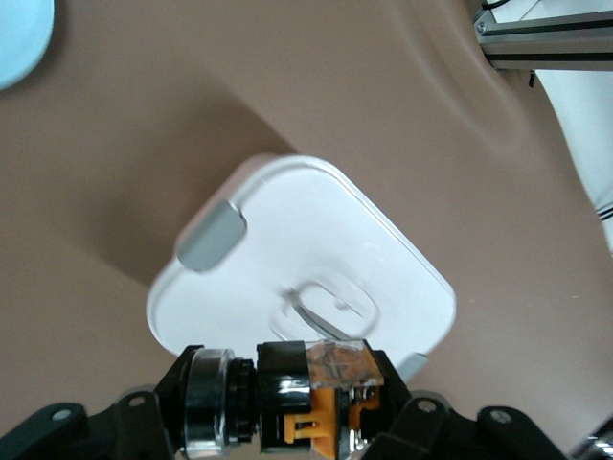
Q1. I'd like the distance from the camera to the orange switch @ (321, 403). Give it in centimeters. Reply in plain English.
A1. From where the picture was taken, the orange switch @ (321, 403) is about 12.1 cm away.

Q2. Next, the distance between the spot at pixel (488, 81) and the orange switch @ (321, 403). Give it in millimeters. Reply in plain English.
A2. Going straight from the spot at pixel (488, 81) to the orange switch @ (321, 403) covers 528 mm.

